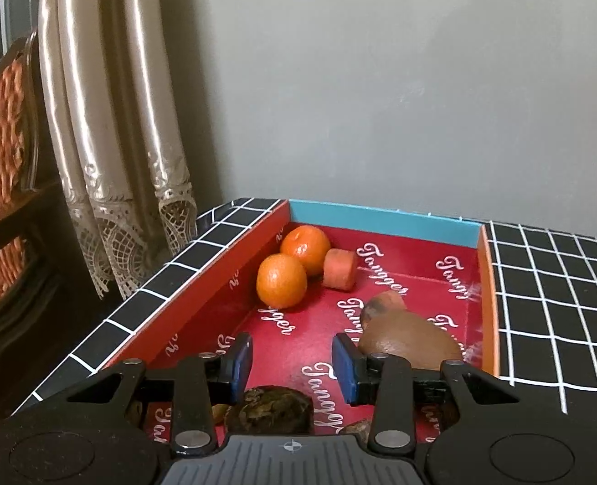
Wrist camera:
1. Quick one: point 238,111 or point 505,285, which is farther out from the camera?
Point 238,111, by depth.
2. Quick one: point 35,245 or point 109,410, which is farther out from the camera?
Point 35,245, by depth.
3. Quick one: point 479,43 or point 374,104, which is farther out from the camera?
Point 374,104, by depth.
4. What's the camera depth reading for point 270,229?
About 27.4 cm from the camera.
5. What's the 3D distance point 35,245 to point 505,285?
Around 70.1 cm, point to point.
